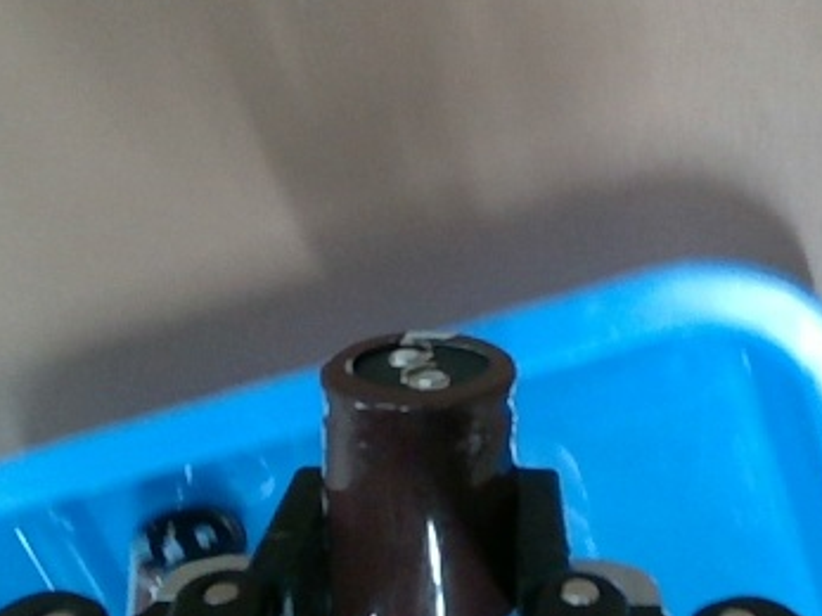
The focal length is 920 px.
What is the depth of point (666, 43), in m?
0.21
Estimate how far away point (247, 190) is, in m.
0.23
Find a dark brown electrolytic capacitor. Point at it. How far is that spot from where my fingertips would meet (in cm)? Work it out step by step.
Where the fingertips would meet: at (423, 553), depth ≈ 16.4 cm
Dark brown electrolytic capacitor: at (415, 517), depth ≈ 12.9 cm
Ahead = object depth − fingertip depth = 12.9 − 16.4 = -3.5 cm
Right of the fingertips ≈ 0.1 cm
Down from the fingertips ≈ -1.9 cm
Straight-line distance = √(ahead² + right² + down²) = √((-3.5)² + 0.1² + (-1.9)²) = 4.0 cm
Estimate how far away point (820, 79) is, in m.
0.21
